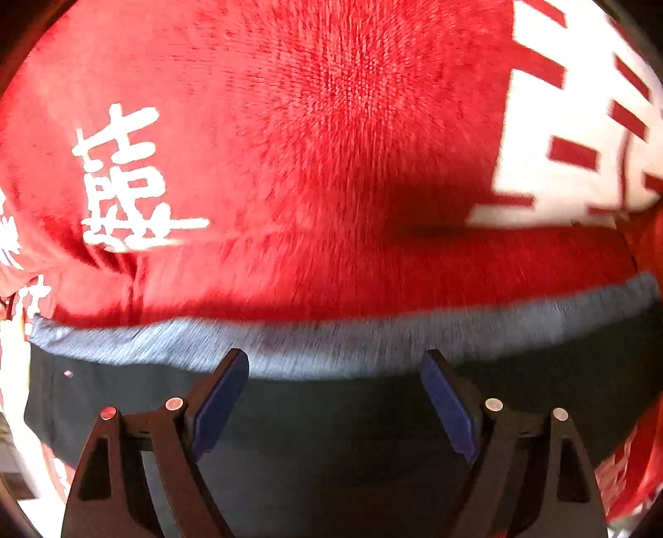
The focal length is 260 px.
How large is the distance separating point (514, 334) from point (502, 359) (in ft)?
0.070

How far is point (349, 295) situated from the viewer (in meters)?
0.179

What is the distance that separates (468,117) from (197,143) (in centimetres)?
14.9

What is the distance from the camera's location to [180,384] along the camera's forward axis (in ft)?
0.520

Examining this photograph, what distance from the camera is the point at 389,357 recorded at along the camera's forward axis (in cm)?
15.5

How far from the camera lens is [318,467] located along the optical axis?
4.92 inches

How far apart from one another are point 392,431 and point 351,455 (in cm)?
2.9

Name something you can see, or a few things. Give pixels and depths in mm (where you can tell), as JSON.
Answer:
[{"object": "folded black pants", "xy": [332, 431], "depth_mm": 134}, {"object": "grey-blue patterned band", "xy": [332, 344]}, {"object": "red blanket", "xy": [332, 145]}]

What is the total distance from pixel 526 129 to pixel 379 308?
154 mm

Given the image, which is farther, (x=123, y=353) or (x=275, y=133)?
(x=123, y=353)

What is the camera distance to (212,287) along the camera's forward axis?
0.654 feet

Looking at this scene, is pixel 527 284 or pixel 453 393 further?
pixel 527 284

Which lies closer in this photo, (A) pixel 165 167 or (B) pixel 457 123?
(B) pixel 457 123

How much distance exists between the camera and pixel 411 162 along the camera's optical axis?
4.96 inches

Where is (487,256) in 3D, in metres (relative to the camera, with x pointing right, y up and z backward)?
(0.123, 0.020, -0.176)

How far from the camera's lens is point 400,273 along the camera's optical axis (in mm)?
180

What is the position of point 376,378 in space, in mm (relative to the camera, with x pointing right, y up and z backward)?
(26, -60, -148)

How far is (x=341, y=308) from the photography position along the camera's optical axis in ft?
0.575
